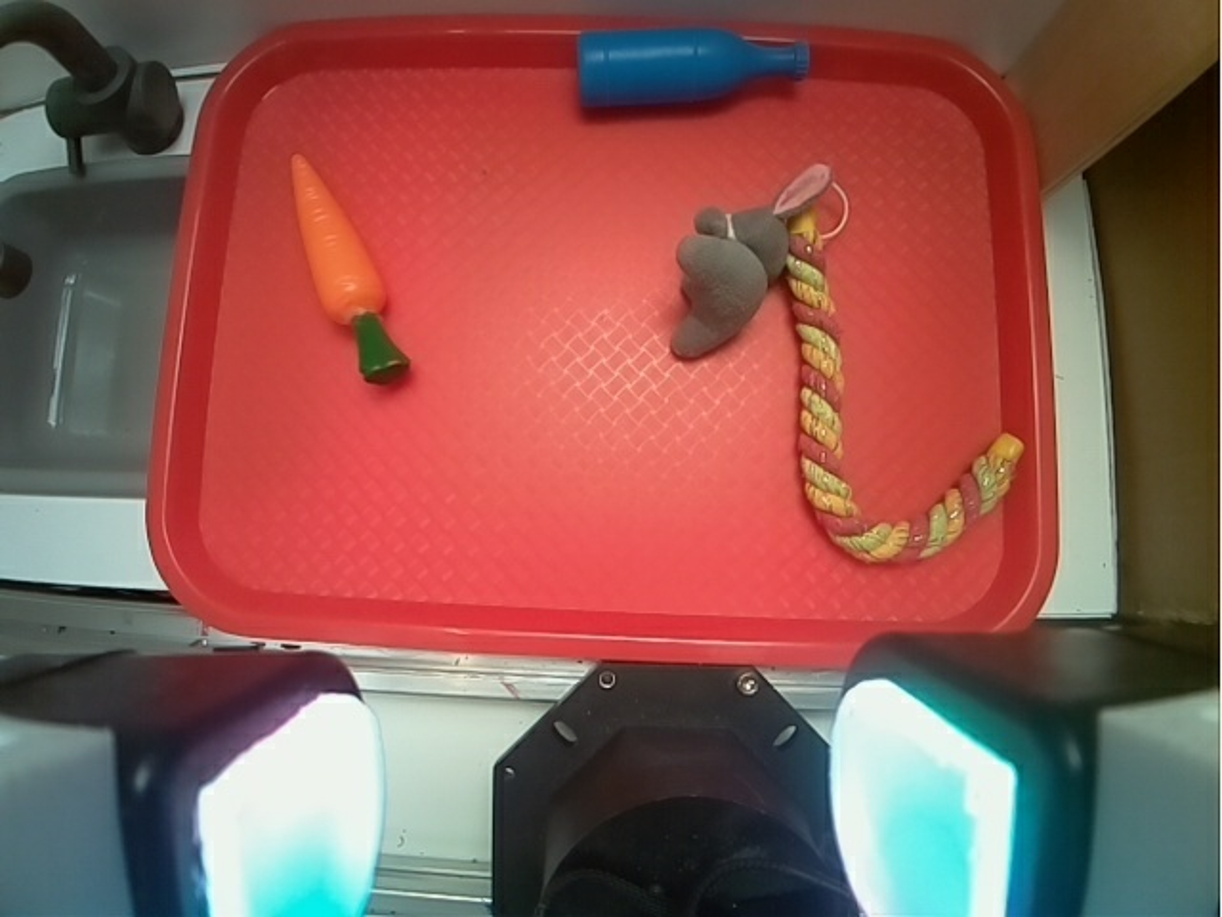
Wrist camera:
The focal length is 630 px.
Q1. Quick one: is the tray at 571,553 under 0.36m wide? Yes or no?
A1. yes

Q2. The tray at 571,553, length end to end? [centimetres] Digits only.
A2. 42.2

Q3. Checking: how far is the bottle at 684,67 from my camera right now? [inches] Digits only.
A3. 11.6

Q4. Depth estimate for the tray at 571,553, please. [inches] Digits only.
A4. 11.7

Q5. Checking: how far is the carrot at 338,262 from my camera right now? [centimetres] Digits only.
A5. 29.6

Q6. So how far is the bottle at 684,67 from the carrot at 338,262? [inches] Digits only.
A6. 7.5

